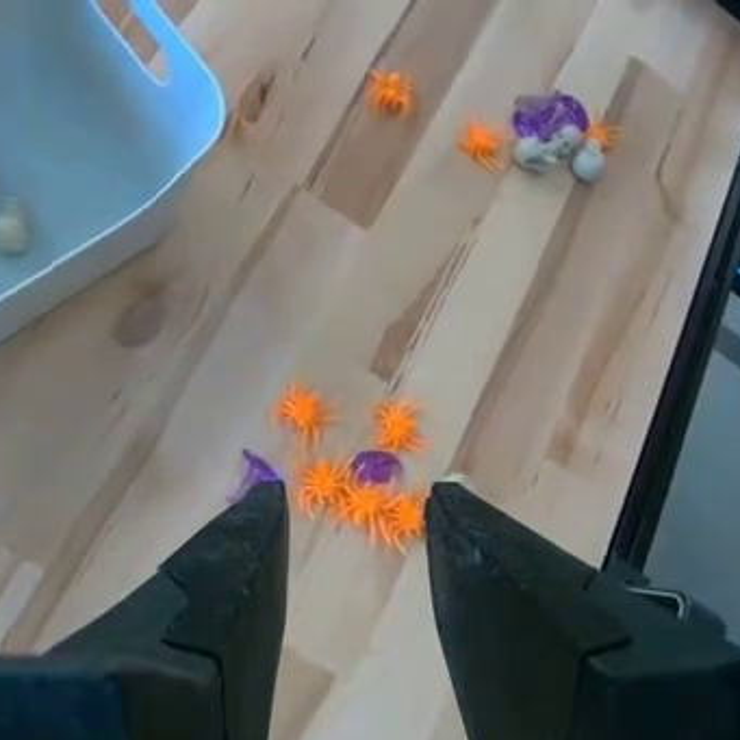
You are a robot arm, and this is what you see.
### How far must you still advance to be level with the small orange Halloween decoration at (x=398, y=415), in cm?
21.2

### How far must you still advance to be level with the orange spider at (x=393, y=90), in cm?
30.9

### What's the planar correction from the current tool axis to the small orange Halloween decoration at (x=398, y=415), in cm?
3.5 to the right; 6.6 down

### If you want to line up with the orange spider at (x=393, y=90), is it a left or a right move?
right

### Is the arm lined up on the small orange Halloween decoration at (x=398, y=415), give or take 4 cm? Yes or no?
no

